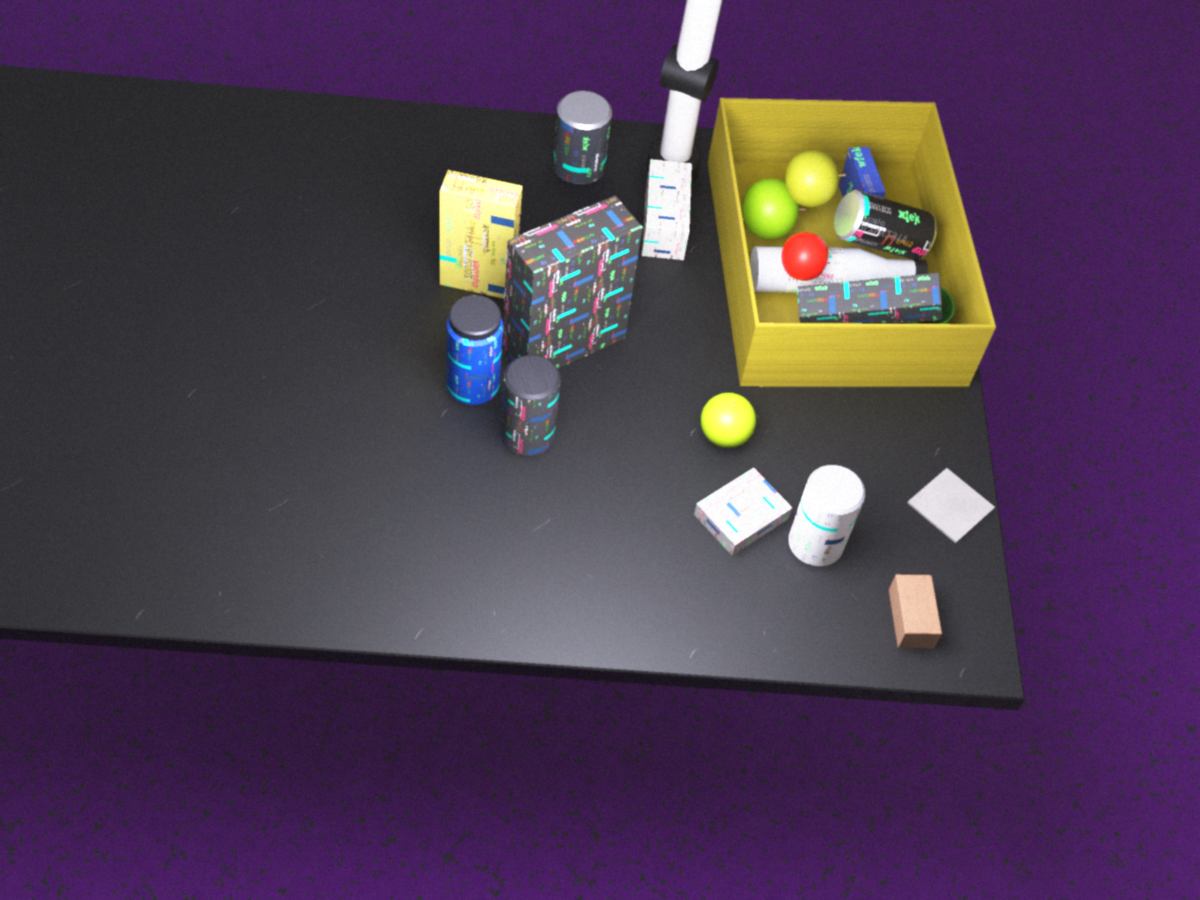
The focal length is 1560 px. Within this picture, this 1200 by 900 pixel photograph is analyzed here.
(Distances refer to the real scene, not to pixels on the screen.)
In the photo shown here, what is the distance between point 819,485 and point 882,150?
2.190 feet

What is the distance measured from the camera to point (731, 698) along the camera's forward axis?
246.0 centimetres

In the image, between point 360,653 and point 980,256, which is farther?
point 980,256

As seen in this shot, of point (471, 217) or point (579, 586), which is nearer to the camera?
point (579, 586)

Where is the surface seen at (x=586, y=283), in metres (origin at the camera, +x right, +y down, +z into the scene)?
(-0.016, -0.199, 1.862)

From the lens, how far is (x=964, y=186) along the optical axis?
3175 millimetres

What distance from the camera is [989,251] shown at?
307.4 centimetres

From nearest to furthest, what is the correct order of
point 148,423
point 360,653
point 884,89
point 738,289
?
point 360,653
point 148,423
point 738,289
point 884,89

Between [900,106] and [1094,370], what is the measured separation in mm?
989

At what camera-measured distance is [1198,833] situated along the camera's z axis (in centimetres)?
239.5

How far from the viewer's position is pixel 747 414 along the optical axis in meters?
1.883

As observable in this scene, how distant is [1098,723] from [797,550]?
0.931 m

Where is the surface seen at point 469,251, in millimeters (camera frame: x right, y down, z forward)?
(-165, -251, 1970)

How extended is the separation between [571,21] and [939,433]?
1.740 m

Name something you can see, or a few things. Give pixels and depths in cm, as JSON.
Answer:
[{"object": "can", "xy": [581, 137], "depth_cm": 208.5}]

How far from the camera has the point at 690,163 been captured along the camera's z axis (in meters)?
2.154

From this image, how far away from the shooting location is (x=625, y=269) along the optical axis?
1.888 metres

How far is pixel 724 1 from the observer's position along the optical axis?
11.314 ft
